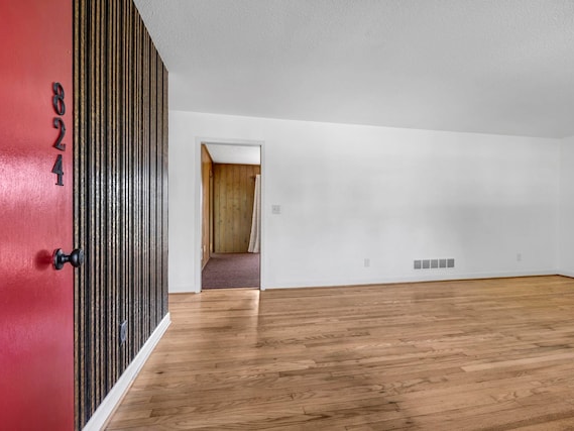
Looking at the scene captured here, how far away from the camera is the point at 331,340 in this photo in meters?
2.09

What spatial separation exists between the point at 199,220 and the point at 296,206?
134 cm

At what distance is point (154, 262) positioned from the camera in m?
2.01

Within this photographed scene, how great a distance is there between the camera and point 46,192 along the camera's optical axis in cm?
88

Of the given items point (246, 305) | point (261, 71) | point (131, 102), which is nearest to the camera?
point (131, 102)

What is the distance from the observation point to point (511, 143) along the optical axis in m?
4.20

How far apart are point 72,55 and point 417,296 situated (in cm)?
373

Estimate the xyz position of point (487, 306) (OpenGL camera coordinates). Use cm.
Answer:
(229, -103, -287)

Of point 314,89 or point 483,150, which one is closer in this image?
point 314,89

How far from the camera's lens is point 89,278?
3.78ft

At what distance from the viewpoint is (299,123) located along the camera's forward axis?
360cm

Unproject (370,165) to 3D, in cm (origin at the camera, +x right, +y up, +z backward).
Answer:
(126, 76, -379)

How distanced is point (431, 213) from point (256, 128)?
9.70ft

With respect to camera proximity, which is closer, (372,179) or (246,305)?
(246,305)

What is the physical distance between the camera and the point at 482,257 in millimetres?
4118

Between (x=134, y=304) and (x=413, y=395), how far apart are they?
179 centimetres

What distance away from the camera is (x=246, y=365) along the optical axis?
1740mm

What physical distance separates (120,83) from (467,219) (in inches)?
186

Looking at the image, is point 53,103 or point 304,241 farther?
point 304,241

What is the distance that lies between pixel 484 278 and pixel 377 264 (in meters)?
1.90

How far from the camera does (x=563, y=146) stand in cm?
431

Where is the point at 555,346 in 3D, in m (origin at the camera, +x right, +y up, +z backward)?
(2.14, -1.04, -2.00)

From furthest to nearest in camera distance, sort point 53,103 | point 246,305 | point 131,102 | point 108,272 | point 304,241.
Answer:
point 304,241
point 246,305
point 131,102
point 108,272
point 53,103
